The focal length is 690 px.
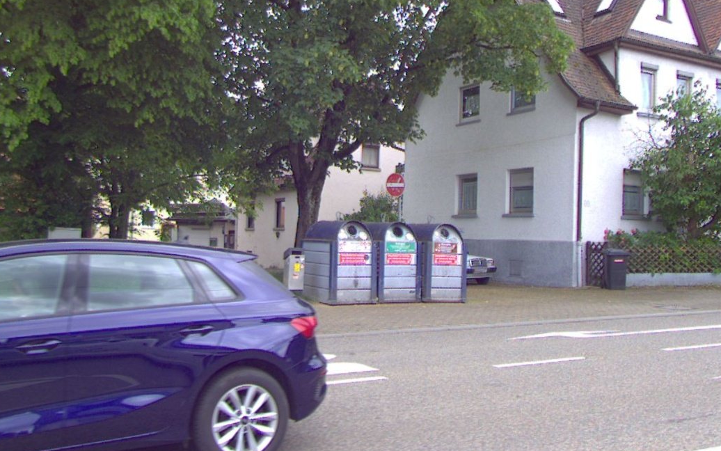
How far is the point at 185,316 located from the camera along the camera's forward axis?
4.07 metres

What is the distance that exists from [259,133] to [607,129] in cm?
1027

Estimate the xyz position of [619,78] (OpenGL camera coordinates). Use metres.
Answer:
(7.69, 4.23, -21.17)

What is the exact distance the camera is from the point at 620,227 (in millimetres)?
20961

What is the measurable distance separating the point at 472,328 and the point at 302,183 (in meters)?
9.33

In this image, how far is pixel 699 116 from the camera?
19.7 meters

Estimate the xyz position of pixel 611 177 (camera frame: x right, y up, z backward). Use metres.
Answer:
(7.42, 1.39, -21.07)

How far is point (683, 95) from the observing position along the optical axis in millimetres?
19757

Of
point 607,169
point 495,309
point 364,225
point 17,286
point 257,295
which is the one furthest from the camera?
point 607,169

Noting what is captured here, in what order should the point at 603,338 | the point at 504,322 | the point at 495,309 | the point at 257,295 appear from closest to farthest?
the point at 257,295
the point at 603,338
the point at 504,322
the point at 495,309

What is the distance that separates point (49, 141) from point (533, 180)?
13837 mm

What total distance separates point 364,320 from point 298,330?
718 cm

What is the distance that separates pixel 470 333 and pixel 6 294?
26.4 ft

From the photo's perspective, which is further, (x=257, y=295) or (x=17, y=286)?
(x=257, y=295)

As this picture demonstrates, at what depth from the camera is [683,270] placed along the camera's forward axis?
20.1 meters

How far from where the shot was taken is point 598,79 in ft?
69.9

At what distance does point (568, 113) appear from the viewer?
20289mm

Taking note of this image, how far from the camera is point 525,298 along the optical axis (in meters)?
15.9

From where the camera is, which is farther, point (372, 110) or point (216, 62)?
point (372, 110)

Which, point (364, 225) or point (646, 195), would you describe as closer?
point (364, 225)

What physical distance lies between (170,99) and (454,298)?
23.8ft

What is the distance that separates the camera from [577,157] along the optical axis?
66.1 feet

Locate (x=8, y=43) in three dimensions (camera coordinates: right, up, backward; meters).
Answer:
(-6.50, 3.23, -12.13)
